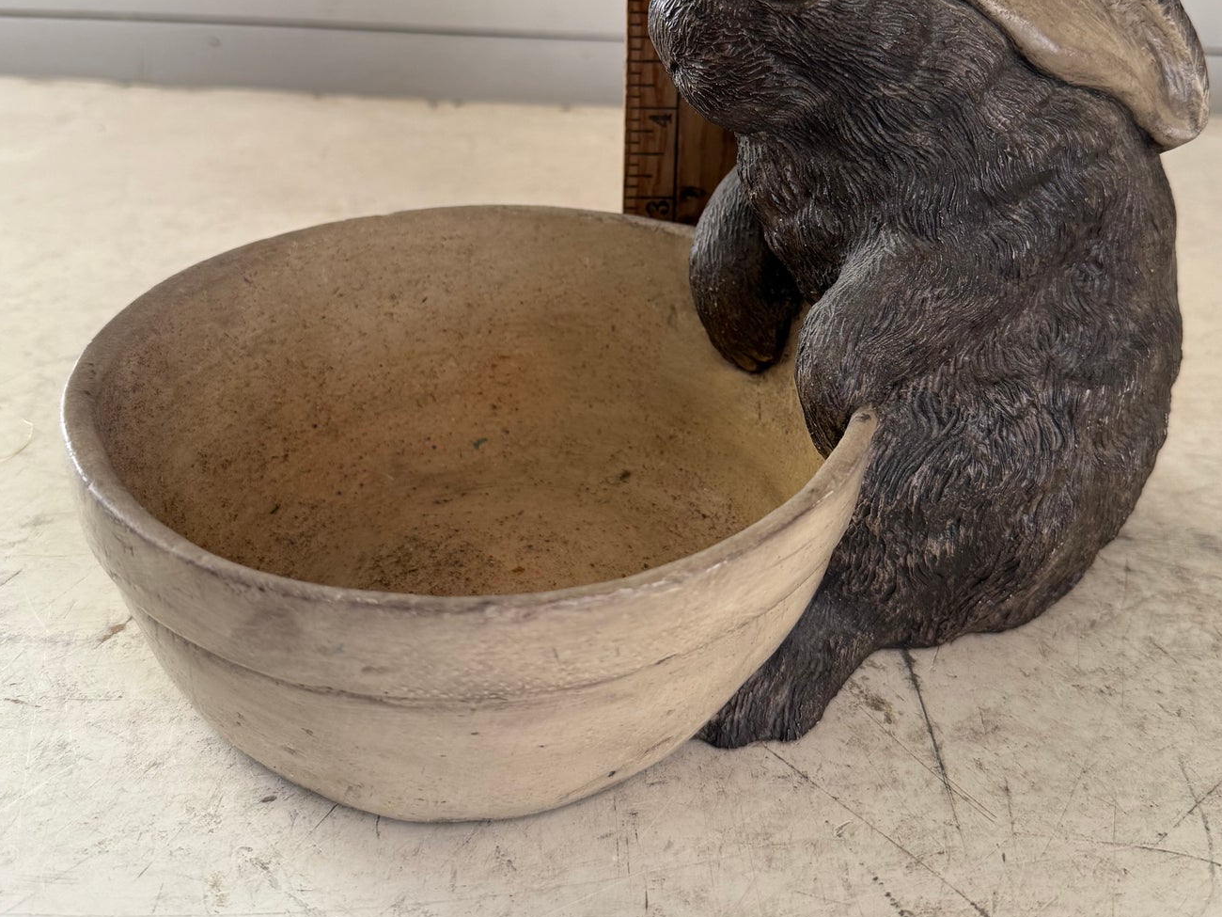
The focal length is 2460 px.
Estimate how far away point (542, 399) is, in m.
0.563
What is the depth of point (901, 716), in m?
0.495
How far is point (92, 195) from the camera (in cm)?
71.9
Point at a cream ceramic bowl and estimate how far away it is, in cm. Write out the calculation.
Location: (450, 502)
Edge pixels: (70, 452), (825, 551)
Size in the image = √((825 − 70)² + (551 − 452)²) = 761 px
Physical size ≈ 16.2 cm
Distance from the camera = focal length × physical size ÷ size in the image = 2460 × 16.2 ÷ 761 = 52.4 cm
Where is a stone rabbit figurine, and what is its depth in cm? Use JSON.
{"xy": [932, 199], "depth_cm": 46.4}
